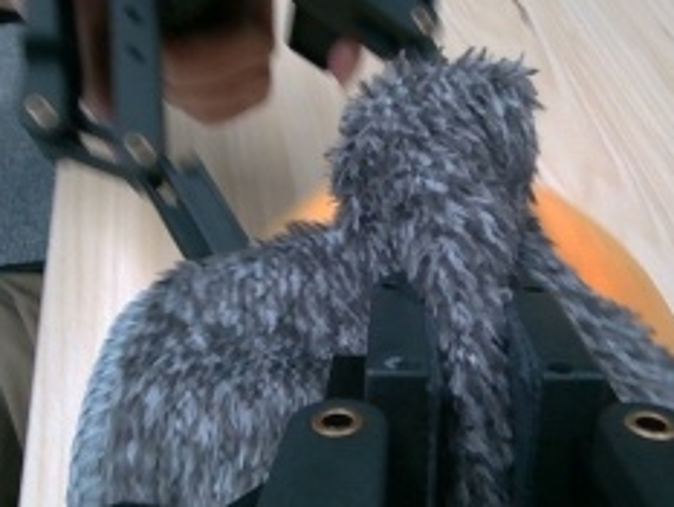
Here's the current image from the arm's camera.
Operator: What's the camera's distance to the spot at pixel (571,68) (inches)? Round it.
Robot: Approximately 14 inches
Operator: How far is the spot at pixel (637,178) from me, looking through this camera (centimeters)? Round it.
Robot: Approximately 29 centimeters
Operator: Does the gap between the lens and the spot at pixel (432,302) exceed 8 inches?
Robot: No
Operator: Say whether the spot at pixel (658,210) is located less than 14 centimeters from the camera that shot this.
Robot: No
